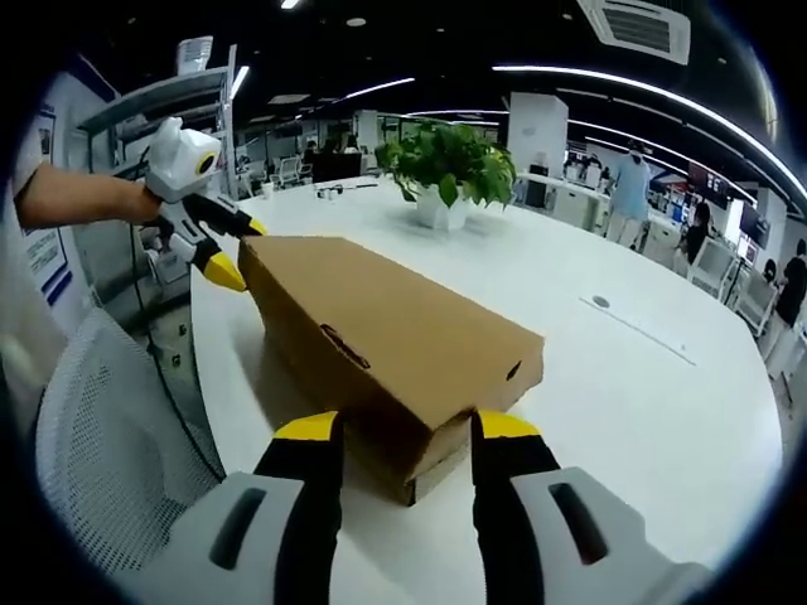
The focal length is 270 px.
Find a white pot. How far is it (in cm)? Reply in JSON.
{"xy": [435, 214], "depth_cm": 67.8}
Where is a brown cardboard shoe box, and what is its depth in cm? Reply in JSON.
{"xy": [380, 343], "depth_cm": 13.2}
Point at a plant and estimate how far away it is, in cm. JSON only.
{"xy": [449, 156], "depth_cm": 55.1}
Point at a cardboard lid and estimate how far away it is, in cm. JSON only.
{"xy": [438, 352], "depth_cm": 13.1}
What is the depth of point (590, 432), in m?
0.200
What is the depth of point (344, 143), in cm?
541.2
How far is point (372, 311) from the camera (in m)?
0.155
